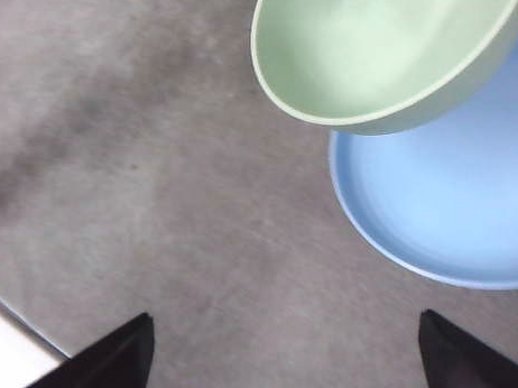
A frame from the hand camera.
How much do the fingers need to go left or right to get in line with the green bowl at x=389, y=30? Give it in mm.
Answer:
Roughly 57 millimeters right.
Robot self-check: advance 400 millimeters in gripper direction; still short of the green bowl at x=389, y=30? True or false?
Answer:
false
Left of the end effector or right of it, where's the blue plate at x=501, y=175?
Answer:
Going by the photo, right.
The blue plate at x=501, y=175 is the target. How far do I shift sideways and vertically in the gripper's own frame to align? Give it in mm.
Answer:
Move 138 millimeters right and 27 millimeters down.
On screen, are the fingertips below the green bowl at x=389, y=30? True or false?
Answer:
True.
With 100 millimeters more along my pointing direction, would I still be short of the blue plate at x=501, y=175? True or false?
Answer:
true
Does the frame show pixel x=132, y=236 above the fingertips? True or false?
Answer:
True.
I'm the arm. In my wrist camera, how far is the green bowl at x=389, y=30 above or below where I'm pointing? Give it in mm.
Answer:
Approximately 62 millimeters up.
